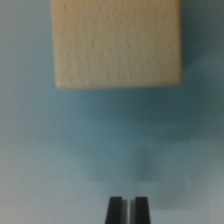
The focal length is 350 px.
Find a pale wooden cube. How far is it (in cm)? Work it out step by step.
Pixel: (116, 21)
Edges: (52, 24), (180, 19)
Apparent size = sqrt((180 - 52)**2 + (24 - 19)**2) = 128 px
Physical size ~ 4.3 cm
Depth = focal length * physical size / apparent size = 350 * 4.3 / 128 = 11.8 cm
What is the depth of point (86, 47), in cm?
11.9
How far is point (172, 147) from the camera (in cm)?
16.5
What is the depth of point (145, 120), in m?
0.164
